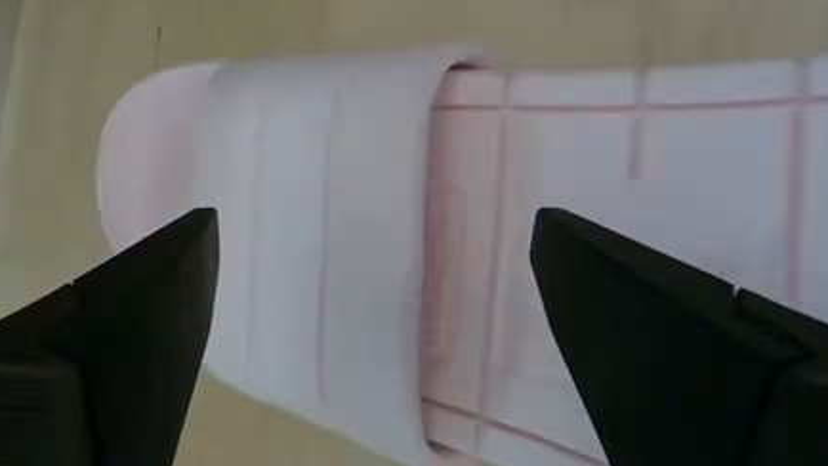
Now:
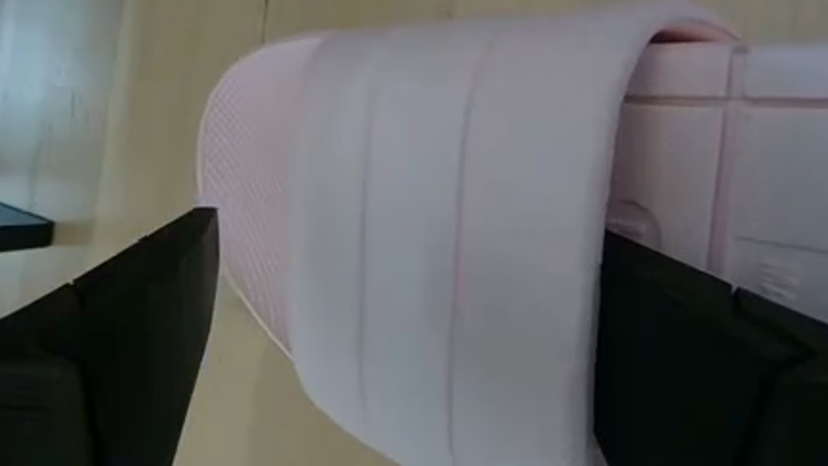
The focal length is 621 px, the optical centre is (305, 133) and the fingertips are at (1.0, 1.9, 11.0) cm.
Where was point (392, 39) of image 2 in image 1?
[271, 69]
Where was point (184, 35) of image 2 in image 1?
[76, 65]
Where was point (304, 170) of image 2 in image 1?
[202, 172]
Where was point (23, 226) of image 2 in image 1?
out of view
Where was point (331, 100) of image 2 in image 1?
[223, 117]
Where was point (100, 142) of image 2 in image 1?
out of view
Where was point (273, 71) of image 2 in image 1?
[174, 93]
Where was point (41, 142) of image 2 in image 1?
out of view
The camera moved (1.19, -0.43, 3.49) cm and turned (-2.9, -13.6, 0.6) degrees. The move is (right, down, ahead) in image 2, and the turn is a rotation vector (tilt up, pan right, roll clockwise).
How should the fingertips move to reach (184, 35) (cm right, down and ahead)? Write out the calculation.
In image 1: (76, 65)
Lens distortion: small
With the camera's turn undone = (76, 65) rotated by (2.9, 13.6, -0.6) degrees = (231, 39)
Parallax in x = 231 − 184 = 47 px
Pixels from centre = 231 − 305 = -74 px
Depth = (focal length × move right − pixels from centre × move ahead) / parallax = (621 × 1.19 − (-74) × 3.49) / 47 = (738.99 − (-258.26)) / 47 = 997.25 / 47 = 21.2 cm
Right of the camera = (x − centre x) × depth / focal length = (184 − 305) × 21.2 / 621 = -4.1 cm
Down from the camera = (y − centre y) × depth / focal length = (35 − 133) × 21.2 / 621 = -3.3 cm
From the fingertips = (right, down, depth) − fingertips = (-4.1, -3.3, 21.2) − (1.0, 1.9, 11.0) = (-5.1, -5.2, 10.2) cm
Between the fingers? no
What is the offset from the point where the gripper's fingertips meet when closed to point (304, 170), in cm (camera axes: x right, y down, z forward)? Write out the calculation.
In image 1: (202, 172)
Lens distortion: small
With the camera's turn undone = (202, 172) rotated by (2.9, 13.6, -0.6) degrees = (351, 140)
Parallax in x = 351 − 304 = 47 px
Pixels from centre = 351 − 305 = 46 px
Depth = (focal length × move right − pixels from centre × move ahead) / parallax = (621 × 1.19 − 46 × 3.49) / 47 = (738.99 − 160.54) / 47 = 578.45 / 47 = 12.3 cm
Right of the camera = (x − centre x) × depth / focal length = (304 − 305) × 12.3 / 621 = 0.0 cm
Down from the camera = (y − centre y) × depth / focal length = (170 − 133) × 12.3 / 621 = 0.7 cm
From the fingertips = (right, down, depth) − fingertips = (0.0, 0.7, 12.3) − (1.0, 1.9, 11.0) = (-1.0, -1.2, 1.3) cm
Between the fingers? no
